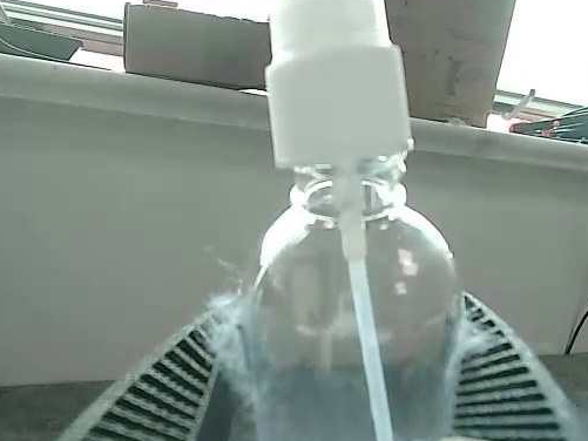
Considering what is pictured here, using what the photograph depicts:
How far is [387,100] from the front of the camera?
0.10 m

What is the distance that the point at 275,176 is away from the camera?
1.607ft

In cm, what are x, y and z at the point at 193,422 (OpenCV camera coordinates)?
(-1.8, 3.6, 9.2)

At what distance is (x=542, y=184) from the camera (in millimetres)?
614

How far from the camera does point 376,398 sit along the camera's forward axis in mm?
103

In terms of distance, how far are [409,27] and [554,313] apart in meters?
0.39

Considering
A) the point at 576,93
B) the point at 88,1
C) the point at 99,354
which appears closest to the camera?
the point at 99,354

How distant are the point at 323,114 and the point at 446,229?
507 millimetres

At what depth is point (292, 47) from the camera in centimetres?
10.2

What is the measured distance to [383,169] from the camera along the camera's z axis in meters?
0.10

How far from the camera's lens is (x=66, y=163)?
0.42 meters

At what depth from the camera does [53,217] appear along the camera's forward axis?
1.397 ft

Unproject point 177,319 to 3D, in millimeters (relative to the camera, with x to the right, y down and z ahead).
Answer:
(-107, 91, 481)

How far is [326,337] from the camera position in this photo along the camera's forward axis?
10.1cm

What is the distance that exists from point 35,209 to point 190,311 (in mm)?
159

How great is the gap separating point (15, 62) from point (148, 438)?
34.4 centimetres

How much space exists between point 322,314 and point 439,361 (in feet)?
0.08

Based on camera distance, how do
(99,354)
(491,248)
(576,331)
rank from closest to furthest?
(99,354), (491,248), (576,331)

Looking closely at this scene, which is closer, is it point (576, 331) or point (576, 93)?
point (576, 331)

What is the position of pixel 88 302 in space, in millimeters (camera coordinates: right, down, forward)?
(-176, 70, 449)

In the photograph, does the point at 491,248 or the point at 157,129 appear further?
the point at 491,248

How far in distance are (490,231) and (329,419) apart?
53.6cm

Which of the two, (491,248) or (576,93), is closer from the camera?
(491,248)
